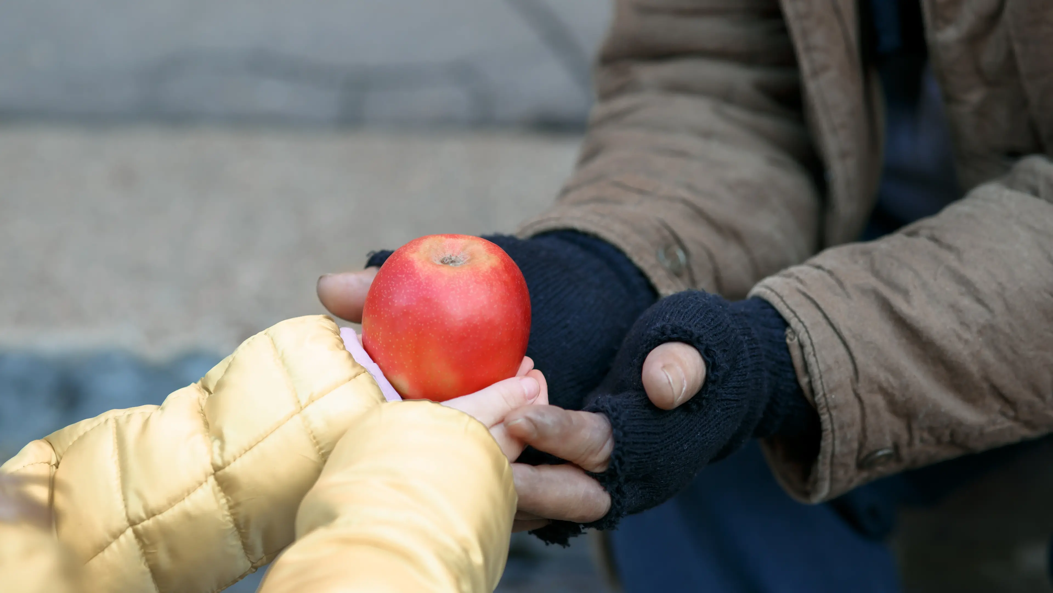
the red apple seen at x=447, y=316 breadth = 77mm
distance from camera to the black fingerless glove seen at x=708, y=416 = 521mm
